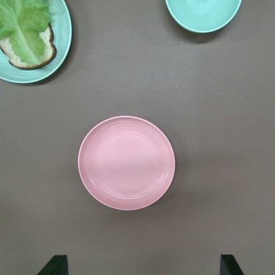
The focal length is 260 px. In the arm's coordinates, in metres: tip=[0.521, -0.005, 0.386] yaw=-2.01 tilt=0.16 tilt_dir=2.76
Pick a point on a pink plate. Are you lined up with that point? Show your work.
Pink plate: pixel (126, 163)
Where the gripper would land: (154, 146)
Gap right in the image ≈ -0.059 m
Gap up in the image ≈ -0.036 m
Image right, in the arm's axes = (cos(yaw), sin(yaw)) = (cos(-2.01), sin(-2.01)) = (-0.425, -0.905)
Image up, in the arm's axes = (-sin(yaw), cos(yaw)) = (0.905, -0.425)
Move = gap right × image right + gap up × image up = -0.059 × (-0.425, -0.905) + (-0.036) × (0.905, -0.425) = (-0.008, 0.069) m
Target = tip + move = (0.521, -0.005) + (-0.008, 0.069) = (0.513, 0.064) m
Length of the move = √((-0.008)² + 0.069²) = 0.069 m
Lined up (within 0.02 m)? 0.069 ≥ 0.02, so no
